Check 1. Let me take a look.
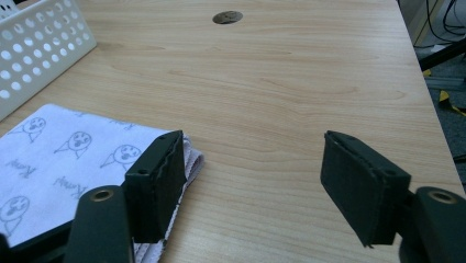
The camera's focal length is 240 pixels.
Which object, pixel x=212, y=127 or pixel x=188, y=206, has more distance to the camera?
pixel x=212, y=127
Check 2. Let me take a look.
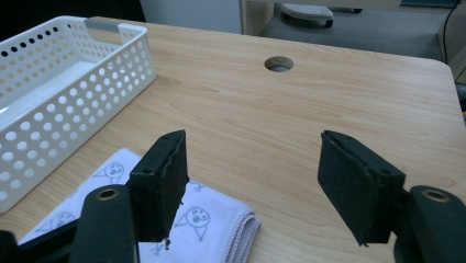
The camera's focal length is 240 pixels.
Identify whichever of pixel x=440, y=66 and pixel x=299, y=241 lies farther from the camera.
pixel x=440, y=66
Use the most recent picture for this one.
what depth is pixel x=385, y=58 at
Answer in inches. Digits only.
15.4
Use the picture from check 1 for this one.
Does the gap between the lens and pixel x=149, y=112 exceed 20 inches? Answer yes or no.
no
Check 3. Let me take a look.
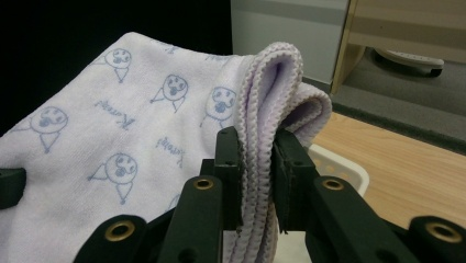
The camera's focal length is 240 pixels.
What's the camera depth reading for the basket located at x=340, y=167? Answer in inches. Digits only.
9.6
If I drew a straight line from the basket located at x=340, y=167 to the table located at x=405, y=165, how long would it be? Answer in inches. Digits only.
6.3
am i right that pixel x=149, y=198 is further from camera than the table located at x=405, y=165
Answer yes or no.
no
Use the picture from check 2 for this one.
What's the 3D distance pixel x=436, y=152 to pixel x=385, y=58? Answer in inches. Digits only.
7.7
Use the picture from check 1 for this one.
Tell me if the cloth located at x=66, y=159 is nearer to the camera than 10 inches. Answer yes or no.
yes
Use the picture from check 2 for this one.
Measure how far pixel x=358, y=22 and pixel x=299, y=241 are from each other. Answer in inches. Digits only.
75.9
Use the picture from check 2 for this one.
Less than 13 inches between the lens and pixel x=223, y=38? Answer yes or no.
no
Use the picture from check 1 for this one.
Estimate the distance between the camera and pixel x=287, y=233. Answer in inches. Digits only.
6.0
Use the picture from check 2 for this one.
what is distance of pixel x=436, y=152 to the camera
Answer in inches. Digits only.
10.2
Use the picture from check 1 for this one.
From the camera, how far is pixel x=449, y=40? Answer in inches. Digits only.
47.8
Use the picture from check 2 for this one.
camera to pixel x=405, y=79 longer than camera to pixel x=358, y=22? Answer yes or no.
no
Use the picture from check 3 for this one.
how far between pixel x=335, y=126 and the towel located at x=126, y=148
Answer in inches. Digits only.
13.9
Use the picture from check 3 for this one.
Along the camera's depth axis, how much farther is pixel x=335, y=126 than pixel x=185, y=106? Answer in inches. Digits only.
10.3
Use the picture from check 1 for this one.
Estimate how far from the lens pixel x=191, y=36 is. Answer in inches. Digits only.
13.9
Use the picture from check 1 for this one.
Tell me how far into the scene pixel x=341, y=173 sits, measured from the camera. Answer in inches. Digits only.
3.3
